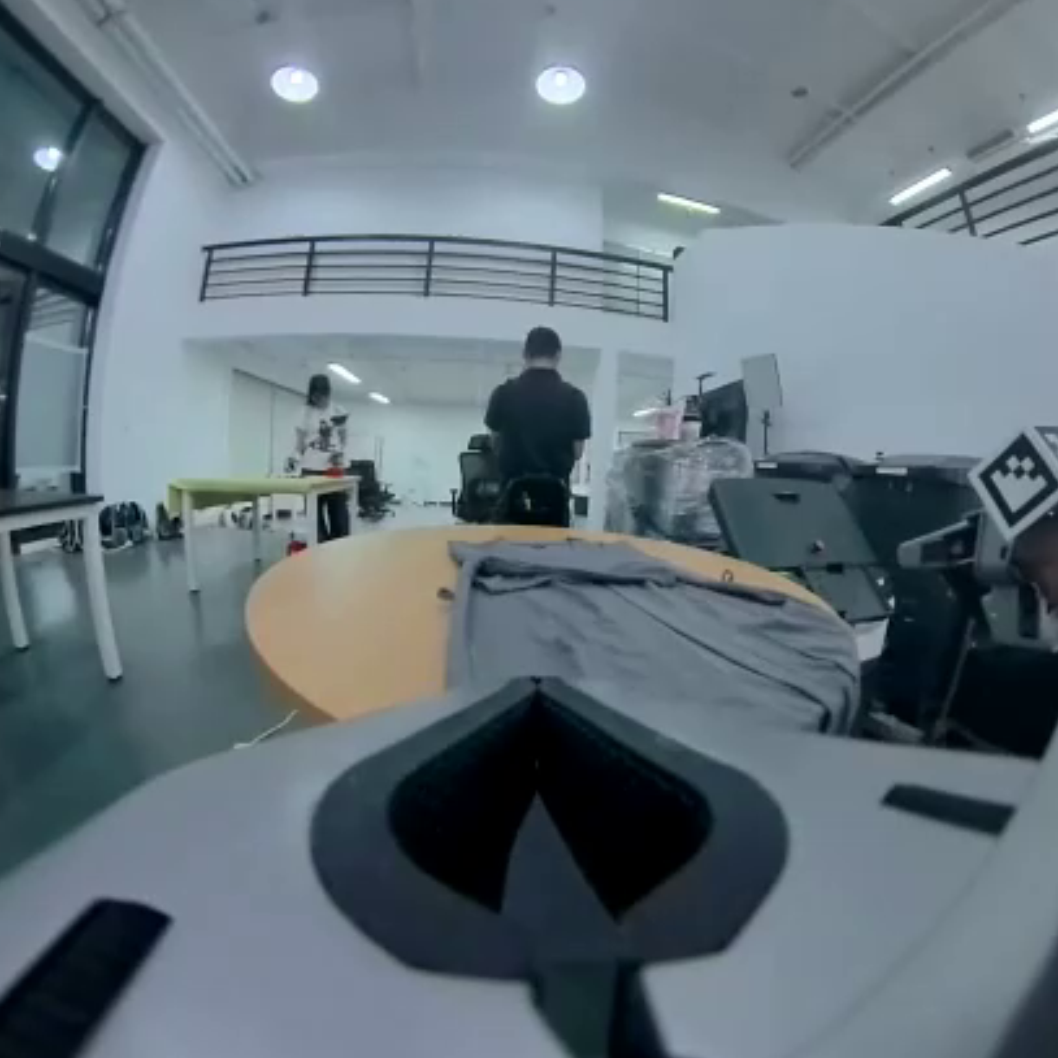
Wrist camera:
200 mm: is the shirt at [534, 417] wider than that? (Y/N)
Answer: Y
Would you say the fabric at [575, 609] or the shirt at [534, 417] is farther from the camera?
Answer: the shirt
